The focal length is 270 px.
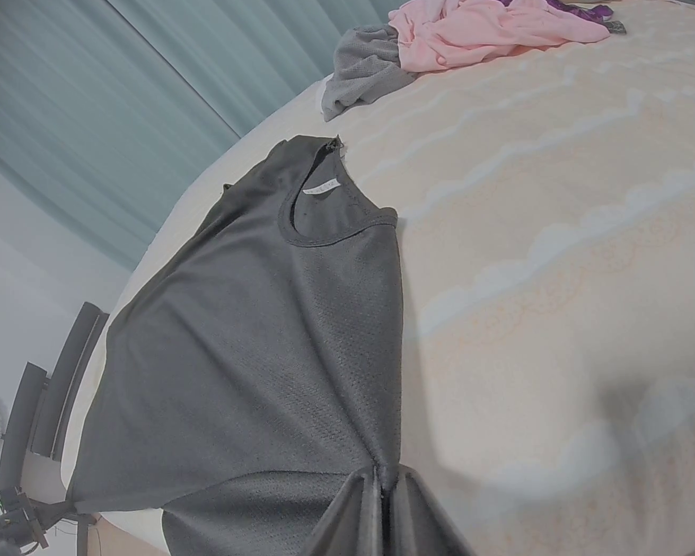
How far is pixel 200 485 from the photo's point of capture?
0.122 m

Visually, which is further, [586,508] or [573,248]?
[573,248]

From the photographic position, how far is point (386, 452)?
82 mm

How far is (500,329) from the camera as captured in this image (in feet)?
0.308

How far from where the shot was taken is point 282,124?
0.718 metres

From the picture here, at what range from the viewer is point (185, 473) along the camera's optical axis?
0.442 feet

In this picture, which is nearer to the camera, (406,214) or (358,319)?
(358,319)

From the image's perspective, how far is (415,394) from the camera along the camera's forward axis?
9.7cm

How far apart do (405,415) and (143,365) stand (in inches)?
12.21

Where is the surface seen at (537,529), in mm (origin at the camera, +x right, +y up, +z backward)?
(56, -73, -48)

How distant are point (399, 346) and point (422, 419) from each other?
3.2 cm

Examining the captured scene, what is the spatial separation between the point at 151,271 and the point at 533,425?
2.563 ft

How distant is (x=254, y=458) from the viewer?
4.52 inches

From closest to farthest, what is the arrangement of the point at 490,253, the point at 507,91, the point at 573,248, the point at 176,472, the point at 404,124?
the point at 573,248 → the point at 490,253 → the point at 176,472 → the point at 507,91 → the point at 404,124

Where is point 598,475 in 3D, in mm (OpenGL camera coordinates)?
(73, -55, -47)

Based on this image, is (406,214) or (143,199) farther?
(143,199)

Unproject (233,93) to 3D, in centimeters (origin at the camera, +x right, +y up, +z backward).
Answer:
(-63.5, 102.6, -136.4)

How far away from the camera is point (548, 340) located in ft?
0.263

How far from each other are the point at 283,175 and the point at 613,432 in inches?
13.93

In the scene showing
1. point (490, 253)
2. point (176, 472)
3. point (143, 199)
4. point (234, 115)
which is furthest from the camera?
point (143, 199)

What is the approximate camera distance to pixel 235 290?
224mm

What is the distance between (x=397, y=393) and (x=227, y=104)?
5.911 feet

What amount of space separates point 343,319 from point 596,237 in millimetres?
119
